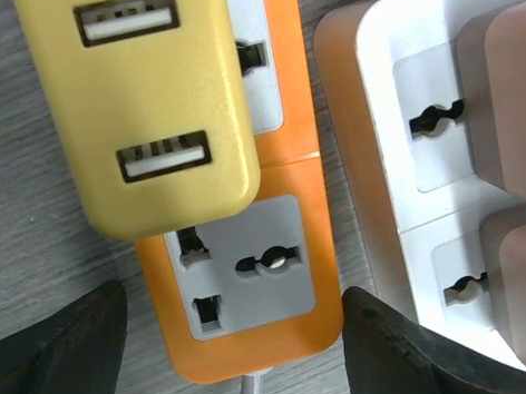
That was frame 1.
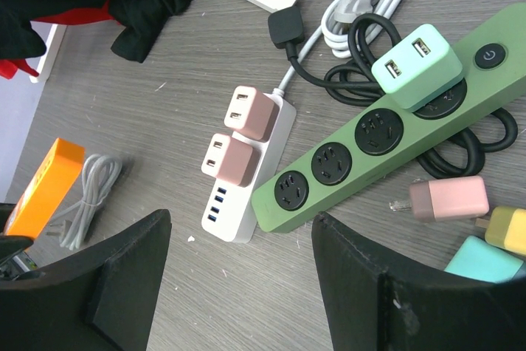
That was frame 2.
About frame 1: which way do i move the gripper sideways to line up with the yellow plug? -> left
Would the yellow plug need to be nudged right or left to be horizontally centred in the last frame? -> left
